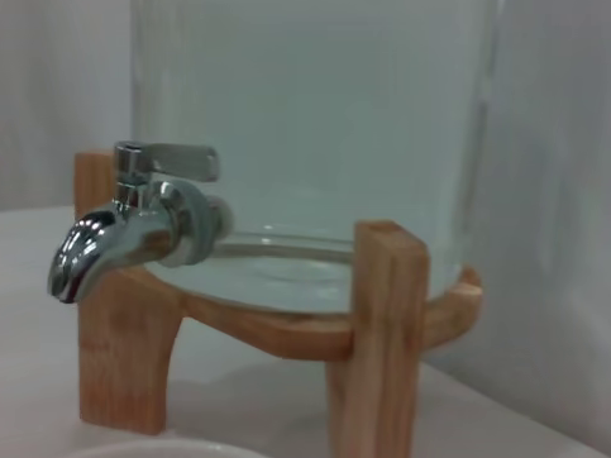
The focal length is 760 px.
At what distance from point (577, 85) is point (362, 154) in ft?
0.563

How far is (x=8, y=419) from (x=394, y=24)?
275 mm

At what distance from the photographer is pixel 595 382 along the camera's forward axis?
16.26 inches

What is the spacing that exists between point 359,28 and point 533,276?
22.0cm

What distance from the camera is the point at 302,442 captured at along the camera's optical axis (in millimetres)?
393

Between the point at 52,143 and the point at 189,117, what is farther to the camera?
the point at 52,143

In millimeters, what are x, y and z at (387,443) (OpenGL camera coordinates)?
(29, -75, -269)

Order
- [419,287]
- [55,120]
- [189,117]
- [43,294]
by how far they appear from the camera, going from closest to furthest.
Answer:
[419,287] < [189,117] < [43,294] < [55,120]

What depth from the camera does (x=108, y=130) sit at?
2.534ft

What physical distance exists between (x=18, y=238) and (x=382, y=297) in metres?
0.500

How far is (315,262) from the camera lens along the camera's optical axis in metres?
0.301

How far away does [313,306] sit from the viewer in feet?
0.951

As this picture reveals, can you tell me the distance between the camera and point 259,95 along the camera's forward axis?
0.275 meters

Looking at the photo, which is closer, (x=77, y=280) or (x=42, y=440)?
(x=77, y=280)

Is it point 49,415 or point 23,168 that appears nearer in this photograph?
point 49,415

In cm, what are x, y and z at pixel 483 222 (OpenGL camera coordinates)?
(10.4, 0.4, -45.1)

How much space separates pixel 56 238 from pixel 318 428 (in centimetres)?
37.2

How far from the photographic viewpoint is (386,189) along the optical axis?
0.947 feet

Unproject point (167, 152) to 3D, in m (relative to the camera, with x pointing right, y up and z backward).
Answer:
(-0.045, 0.025, -0.251)

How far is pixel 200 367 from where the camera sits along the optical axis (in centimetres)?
46.4

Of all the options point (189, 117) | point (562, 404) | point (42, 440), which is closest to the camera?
point (189, 117)

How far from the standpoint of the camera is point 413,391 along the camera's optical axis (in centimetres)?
26.5

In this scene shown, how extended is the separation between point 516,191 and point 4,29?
2.340 ft
